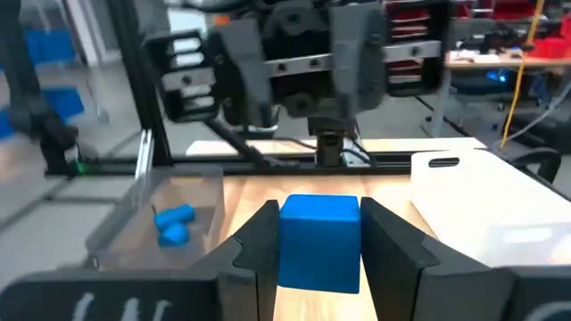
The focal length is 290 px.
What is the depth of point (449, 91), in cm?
257.7
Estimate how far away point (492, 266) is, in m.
0.36
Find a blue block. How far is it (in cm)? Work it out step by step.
Location: (319, 218)
Edges: (318, 290), (321, 195)
Span in the image = √((321 - 318)² + (290 - 195)²) = 95 px
True span ≈ 3.6 cm
Distance = focal length · true span / span in the image = 290 · 3.6 / 95 = 11.0 cm
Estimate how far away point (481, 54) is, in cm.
213.3
